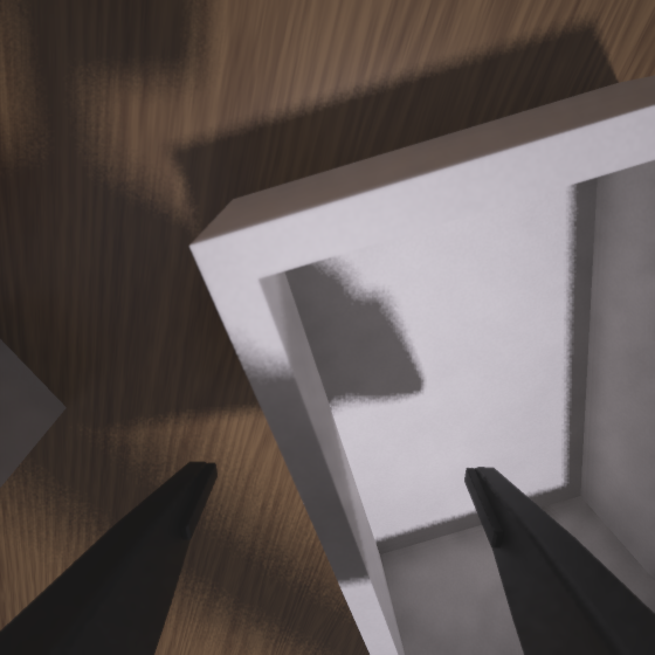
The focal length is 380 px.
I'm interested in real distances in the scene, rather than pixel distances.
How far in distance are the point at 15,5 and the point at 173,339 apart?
77mm

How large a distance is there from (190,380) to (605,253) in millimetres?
124

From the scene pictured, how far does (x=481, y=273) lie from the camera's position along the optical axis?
0.349ft

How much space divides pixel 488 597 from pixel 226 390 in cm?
11.7

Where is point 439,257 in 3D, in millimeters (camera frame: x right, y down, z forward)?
(31, -19, 103)

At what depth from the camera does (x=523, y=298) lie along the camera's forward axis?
0.11m

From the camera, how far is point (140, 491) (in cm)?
12.9

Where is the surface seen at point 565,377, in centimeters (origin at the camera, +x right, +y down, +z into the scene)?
(8.0, 1.7, 12.6)

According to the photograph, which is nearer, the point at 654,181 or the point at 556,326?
the point at 654,181

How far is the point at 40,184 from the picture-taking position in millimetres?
87

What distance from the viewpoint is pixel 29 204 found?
0.290 feet

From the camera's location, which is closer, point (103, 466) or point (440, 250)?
point (440, 250)

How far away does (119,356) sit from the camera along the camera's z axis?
10.7 cm

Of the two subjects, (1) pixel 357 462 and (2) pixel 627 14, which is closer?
(2) pixel 627 14

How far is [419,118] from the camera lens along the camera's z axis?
0.297 feet

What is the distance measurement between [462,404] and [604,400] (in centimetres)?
4.5

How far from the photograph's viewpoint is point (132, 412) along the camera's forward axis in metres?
0.12
